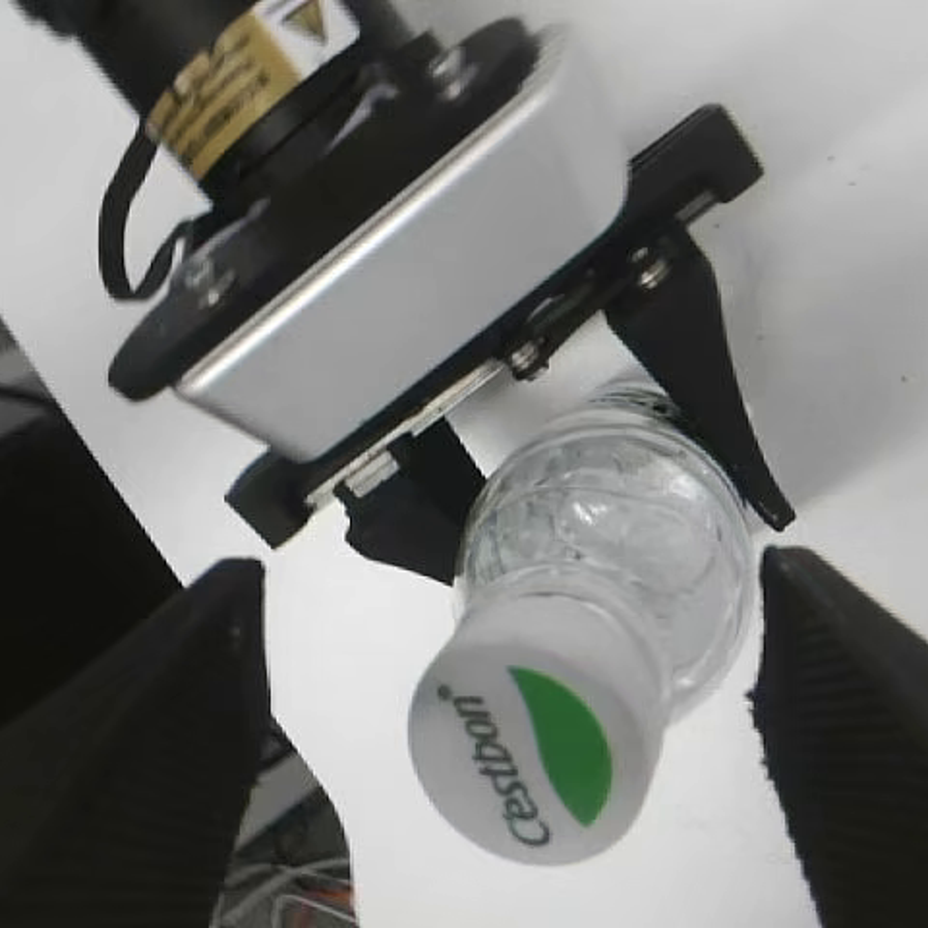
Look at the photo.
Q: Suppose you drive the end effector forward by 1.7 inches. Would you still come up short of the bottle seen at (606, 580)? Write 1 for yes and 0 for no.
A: 0
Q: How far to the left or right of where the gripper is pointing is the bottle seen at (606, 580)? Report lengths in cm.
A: Estimate: 1.5 centimeters right.
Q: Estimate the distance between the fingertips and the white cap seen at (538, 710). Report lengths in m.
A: That's about 0.011 meters.
